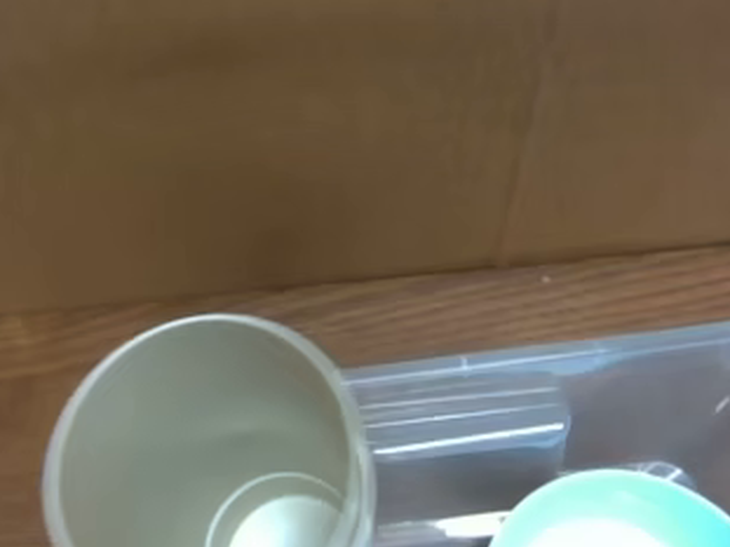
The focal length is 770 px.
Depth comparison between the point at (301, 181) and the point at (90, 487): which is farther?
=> The point at (301, 181)
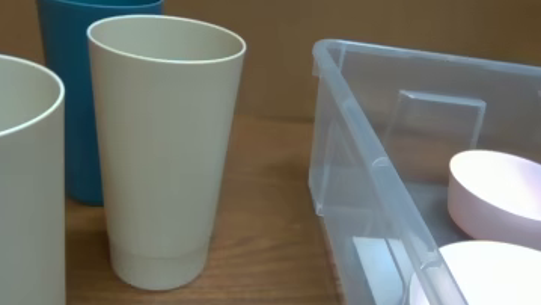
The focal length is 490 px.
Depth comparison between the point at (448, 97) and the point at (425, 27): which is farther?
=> The point at (425, 27)
